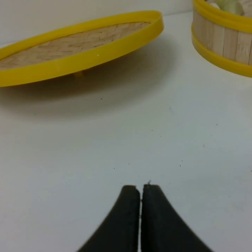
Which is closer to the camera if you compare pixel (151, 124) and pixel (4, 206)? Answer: pixel (4, 206)
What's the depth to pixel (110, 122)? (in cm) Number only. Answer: 36.2
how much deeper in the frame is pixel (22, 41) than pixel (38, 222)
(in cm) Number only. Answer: 23.9
